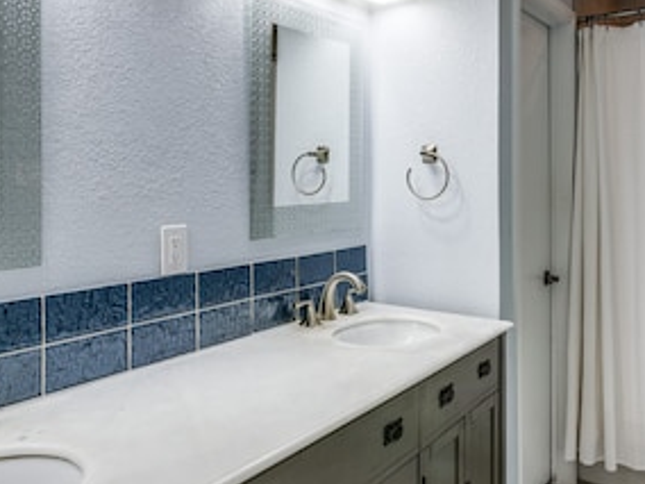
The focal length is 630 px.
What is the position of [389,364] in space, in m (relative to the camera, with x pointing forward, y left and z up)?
(1.56, -0.17, -0.29)

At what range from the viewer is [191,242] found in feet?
5.50

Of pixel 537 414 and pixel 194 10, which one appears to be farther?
pixel 537 414

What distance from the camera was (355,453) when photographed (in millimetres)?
1320

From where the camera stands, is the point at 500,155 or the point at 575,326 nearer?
the point at 500,155

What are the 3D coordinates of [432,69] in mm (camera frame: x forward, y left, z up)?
(2146, -389, 610)

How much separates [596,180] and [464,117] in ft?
2.80

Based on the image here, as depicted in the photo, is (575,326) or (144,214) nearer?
(144,214)

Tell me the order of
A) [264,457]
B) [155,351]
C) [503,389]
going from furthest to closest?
[503,389] → [155,351] → [264,457]

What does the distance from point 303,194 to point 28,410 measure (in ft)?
3.31

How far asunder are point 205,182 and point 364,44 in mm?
922

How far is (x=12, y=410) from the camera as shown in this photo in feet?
4.24

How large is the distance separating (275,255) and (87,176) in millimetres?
668

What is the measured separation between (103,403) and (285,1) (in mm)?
1253

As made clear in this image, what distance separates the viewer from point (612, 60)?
8.32 feet

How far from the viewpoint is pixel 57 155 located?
1374 mm

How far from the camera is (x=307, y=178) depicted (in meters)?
2.03

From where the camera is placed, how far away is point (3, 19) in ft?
4.13

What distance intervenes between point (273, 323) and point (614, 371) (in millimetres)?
1552

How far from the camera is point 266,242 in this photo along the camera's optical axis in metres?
1.91

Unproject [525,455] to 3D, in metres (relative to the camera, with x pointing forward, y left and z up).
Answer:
(2.55, -0.81, -0.84)

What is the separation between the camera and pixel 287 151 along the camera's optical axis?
1.95 metres

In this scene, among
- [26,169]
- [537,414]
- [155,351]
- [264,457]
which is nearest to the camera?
[264,457]
